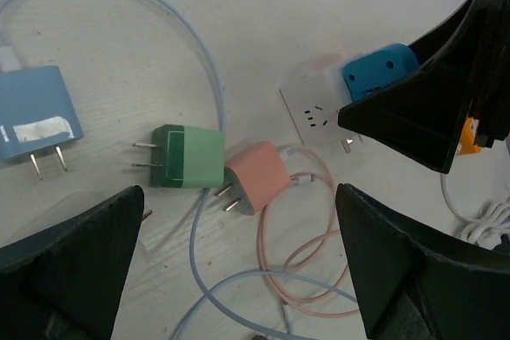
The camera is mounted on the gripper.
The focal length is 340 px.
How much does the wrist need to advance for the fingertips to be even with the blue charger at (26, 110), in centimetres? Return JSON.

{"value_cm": 4.4}

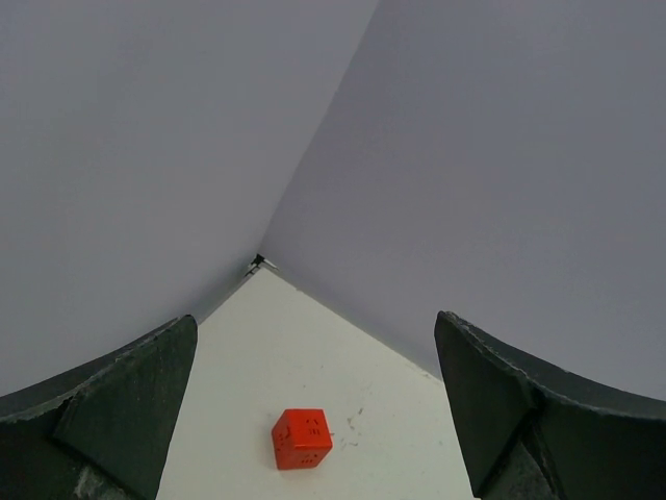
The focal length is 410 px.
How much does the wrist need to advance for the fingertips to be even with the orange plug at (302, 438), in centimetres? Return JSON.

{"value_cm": 9.3}

